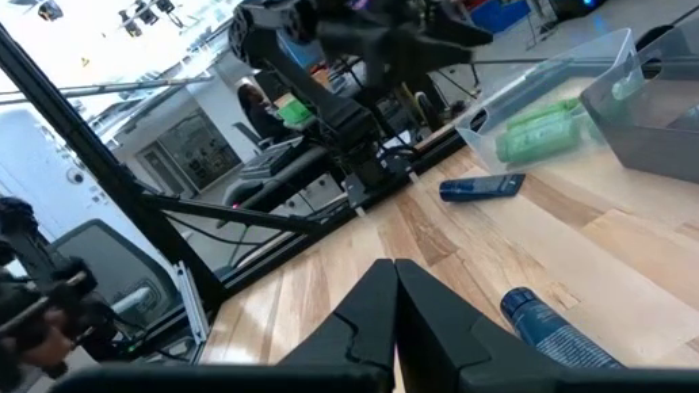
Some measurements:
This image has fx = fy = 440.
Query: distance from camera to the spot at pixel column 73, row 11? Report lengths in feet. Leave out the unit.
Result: 12.4
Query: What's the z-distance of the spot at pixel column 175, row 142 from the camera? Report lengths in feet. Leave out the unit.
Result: 14.4
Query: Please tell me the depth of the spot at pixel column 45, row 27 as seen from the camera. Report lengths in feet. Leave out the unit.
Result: 12.2
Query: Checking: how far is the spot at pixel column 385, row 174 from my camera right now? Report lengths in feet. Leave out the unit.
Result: 2.5
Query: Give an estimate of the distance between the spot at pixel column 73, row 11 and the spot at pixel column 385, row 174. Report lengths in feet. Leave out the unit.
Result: 13.7
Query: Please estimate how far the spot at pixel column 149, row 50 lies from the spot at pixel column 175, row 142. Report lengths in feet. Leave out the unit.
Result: 2.9
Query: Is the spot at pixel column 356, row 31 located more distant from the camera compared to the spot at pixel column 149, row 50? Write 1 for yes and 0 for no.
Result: 0
